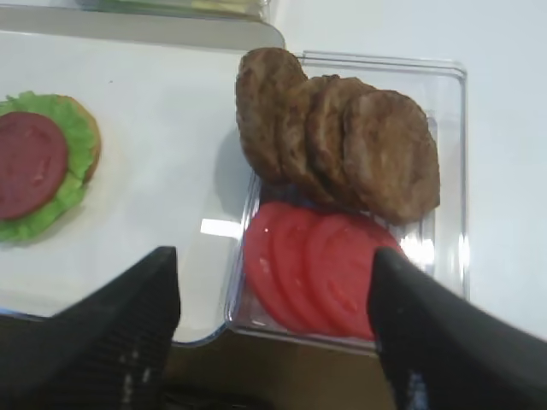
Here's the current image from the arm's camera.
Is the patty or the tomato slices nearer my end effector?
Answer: Between the tomato slices and the patty, the end-of-arm tool is nearest to the tomato slices.
